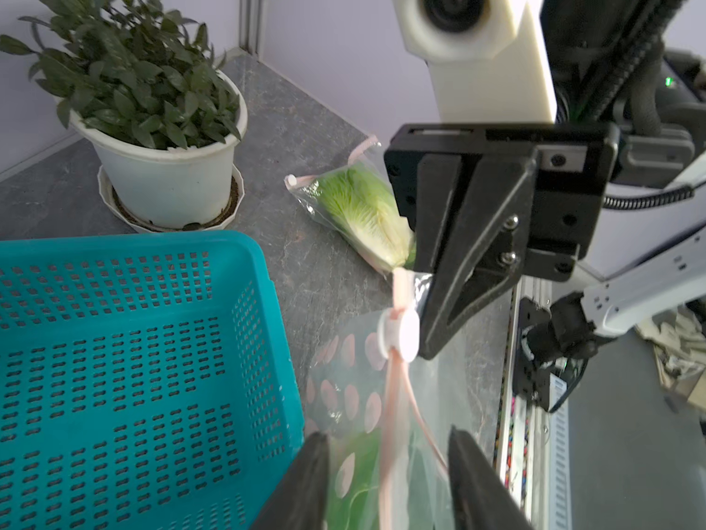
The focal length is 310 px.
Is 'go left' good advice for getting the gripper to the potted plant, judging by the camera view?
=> yes
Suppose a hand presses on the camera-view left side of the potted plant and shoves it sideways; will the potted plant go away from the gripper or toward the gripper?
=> toward the gripper
